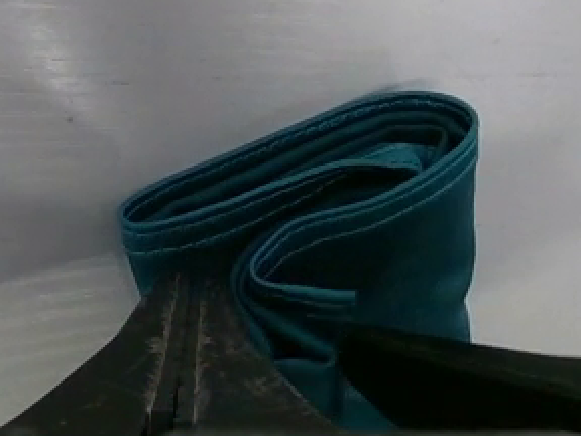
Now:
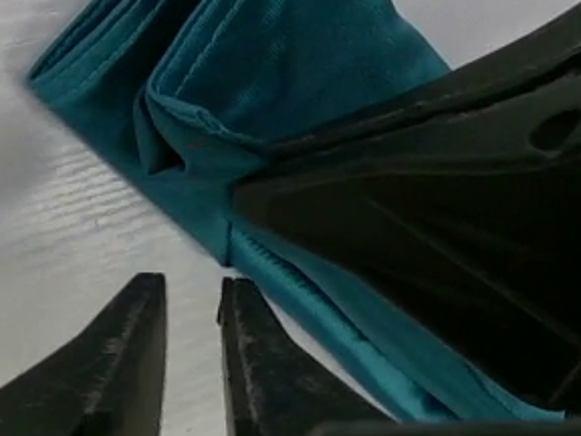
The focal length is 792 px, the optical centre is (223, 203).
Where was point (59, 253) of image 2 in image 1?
out of view
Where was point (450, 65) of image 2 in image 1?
[485, 324]
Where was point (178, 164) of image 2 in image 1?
moved
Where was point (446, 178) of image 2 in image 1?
moved
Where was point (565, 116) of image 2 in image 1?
moved
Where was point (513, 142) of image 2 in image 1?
moved
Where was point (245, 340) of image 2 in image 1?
on the gripper
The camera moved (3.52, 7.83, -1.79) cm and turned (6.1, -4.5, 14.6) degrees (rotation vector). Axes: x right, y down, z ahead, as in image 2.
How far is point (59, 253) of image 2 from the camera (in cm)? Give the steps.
Match in image 1: out of view, so can't triangulate
Depth by eye ≈ 19.3 cm
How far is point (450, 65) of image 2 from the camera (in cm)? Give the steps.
Match in image 1: (485, 324)
Lens distortion: small
Without the rotation = (485, 324) rotated by (-6.1, 4.5, -14.6) degrees = (595, 334)
Disparity in y = 334 - 65 = 269 px
Pixels from centre = 334 - 203 = 131 px
Depth = (focal length * move down - pixels from centre * move ahead) / disparity = (792 * 7.83 - 131 * (-1.79)) / 269 = (6201.36 - (-234.49)) / 269 = 6435.85 / 269 = 23.9 cm
